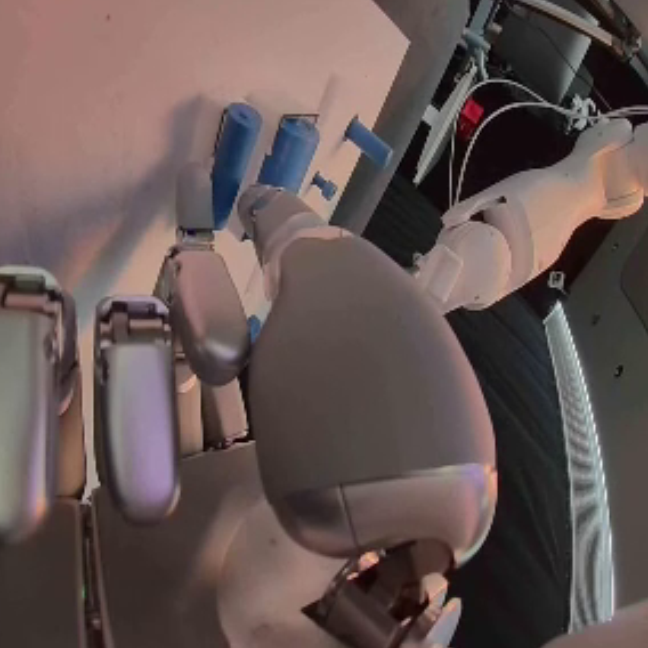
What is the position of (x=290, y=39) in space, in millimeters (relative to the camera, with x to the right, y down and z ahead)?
(-11, -110, 124)

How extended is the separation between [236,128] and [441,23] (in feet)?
1.398

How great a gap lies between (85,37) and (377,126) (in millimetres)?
346

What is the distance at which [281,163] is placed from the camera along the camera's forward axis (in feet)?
0.453

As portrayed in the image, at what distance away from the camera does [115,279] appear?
0.118m

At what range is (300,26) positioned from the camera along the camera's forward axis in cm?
12.4

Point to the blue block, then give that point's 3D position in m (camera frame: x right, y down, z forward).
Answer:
(293,151), at (-0.013, -0.065, 0.136)

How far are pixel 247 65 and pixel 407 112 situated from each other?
420mm

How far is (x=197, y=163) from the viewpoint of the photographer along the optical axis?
11.4 centimetres

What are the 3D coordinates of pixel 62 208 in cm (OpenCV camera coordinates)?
(-8.6, -2.9, 7.4)

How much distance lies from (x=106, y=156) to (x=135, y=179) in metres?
0.017

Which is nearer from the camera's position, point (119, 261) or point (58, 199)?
point (58, 199)

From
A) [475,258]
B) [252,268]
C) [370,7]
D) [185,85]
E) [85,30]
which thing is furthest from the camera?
[475,258]

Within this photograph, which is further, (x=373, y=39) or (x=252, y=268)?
(x=252, y=268)

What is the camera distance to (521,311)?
252.8 centimetres

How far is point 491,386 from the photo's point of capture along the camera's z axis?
5.244ft

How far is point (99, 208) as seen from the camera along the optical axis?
0.290 ft

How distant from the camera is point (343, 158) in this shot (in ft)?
0.922
